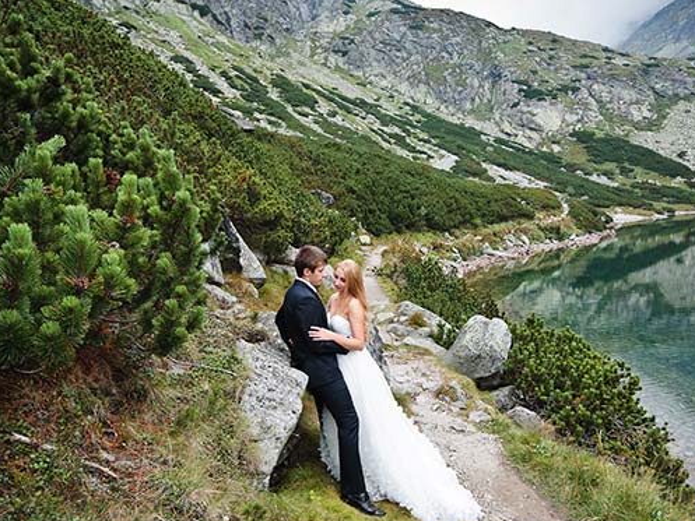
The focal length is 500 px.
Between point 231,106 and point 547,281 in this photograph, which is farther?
point 231,106

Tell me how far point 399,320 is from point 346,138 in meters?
50.5

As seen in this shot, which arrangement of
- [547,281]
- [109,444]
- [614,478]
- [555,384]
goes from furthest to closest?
[547,281], [555,384], [614,478], [109,444]

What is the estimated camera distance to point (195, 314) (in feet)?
16.8

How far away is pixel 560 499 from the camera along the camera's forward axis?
7529mm

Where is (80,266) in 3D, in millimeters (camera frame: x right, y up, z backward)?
(-1785, -38, -3703)

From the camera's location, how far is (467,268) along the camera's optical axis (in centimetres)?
3348

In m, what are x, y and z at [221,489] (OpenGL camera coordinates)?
(-1.06, -1.98, -4.54)

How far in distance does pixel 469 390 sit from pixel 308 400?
5.35 m

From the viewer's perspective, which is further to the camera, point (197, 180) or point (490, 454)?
point (197, 180)

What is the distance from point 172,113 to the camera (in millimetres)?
14580

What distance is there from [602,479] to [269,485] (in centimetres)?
534

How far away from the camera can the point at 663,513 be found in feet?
22.6

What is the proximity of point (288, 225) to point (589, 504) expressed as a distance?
32.9 ft

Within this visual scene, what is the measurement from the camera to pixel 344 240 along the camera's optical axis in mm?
22948

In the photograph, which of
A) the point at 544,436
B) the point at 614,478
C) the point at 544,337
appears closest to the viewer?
the point at 614,478

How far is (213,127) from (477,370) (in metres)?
13.7

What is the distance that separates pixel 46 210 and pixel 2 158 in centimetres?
222

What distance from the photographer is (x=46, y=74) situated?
20.1 ft

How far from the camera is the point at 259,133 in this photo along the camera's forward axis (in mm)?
36005

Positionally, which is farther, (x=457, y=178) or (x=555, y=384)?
(x=457, y=178)

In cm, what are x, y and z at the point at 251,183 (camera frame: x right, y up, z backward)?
(-255, 210, -1424)

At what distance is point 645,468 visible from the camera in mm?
8547
